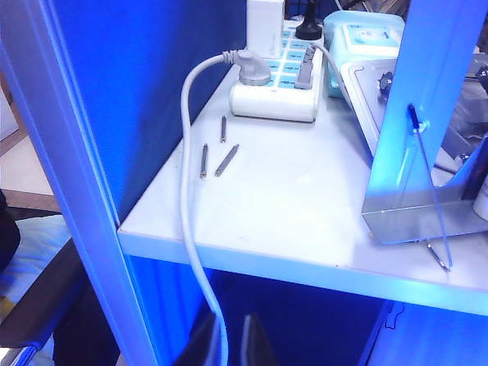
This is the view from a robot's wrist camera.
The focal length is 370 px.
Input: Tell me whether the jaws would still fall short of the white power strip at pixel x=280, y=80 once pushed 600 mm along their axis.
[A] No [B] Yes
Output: A
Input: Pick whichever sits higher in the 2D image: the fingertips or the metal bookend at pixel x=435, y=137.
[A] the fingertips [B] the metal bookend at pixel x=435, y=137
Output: B
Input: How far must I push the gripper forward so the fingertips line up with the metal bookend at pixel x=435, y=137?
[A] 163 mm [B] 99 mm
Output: A
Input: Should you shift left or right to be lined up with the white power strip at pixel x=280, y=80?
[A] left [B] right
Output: B
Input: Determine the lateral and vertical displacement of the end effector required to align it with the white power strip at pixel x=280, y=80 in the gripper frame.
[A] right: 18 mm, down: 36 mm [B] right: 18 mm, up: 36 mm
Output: A
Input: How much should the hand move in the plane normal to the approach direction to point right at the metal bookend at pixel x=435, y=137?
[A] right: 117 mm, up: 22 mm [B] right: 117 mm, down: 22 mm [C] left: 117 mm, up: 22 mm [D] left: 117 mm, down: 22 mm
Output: B
